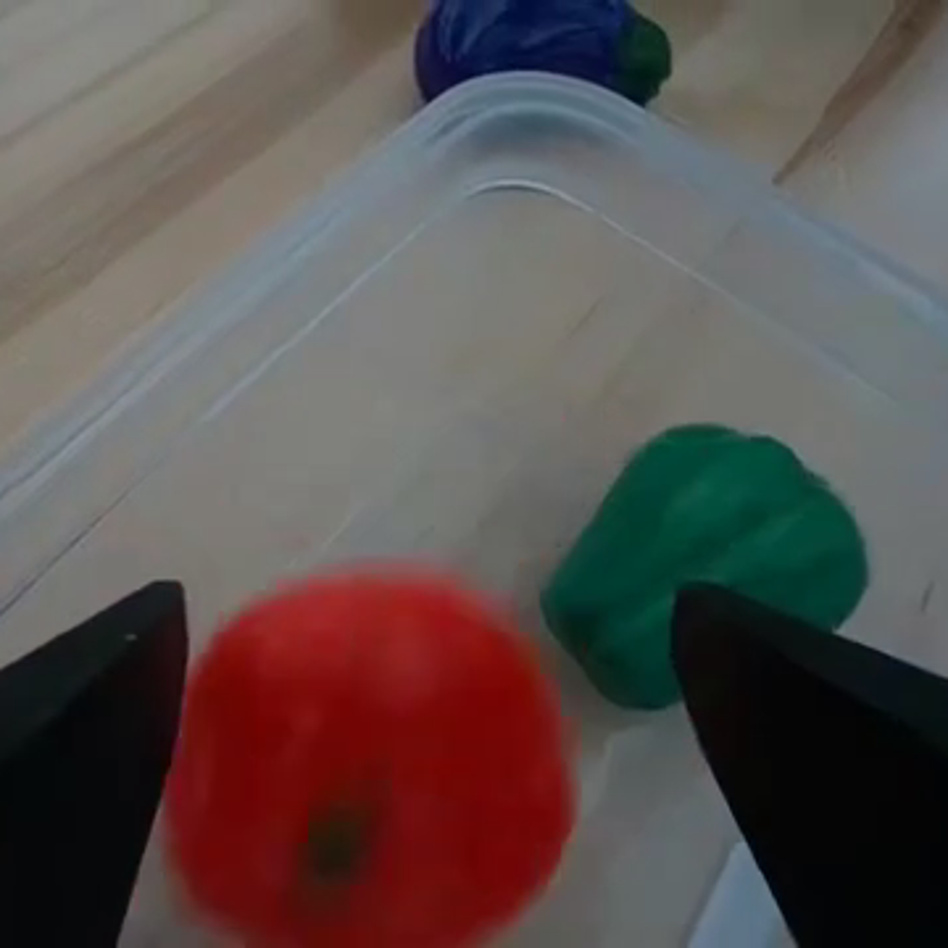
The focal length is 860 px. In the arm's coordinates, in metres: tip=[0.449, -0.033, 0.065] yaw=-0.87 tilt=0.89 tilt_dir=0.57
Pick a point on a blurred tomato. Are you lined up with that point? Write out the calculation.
Blurred tomato: at (364, 751)
Where the gripper would land if lowered vertically: (421, 650)
Error right in the picture ≈ -0.007 m
Error up in the picture ≈ -0.013 m
Picture right, in the arm's axes = (cos(yaw), sin(yaw)) = (cos(-0.87), sin(-0.87)) = (0.645, -0.764)
Picture up, in the arm's axes = (-sin(yaw), cos(yaw)) = (0.764, 0.645)
Move = error right × picture right + error up × picture up = -0.007 × (0.645, -0.764) + (-0.013) × (0.764, 0.645) = (-0.014, -0.003) m
New position = tip + move = (0.449, -0.033) + (-0.014, -0.003) = (0.435, -0.036) m
Distance to move = √((-0.014)² + (-0.003)²) = 0.014 m
Lined up (within 0.02 m)? 0.014 < 0.02, so yes
